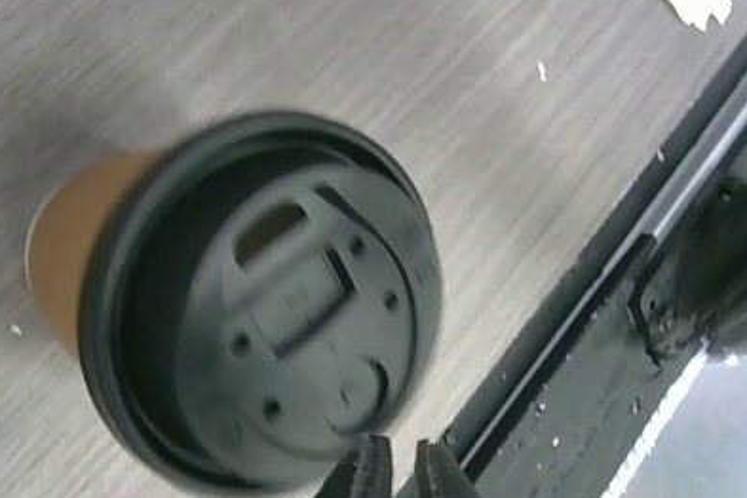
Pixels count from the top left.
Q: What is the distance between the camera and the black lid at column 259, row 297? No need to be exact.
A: About 0.15 metres.
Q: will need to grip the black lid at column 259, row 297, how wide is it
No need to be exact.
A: About 0.09 metres.
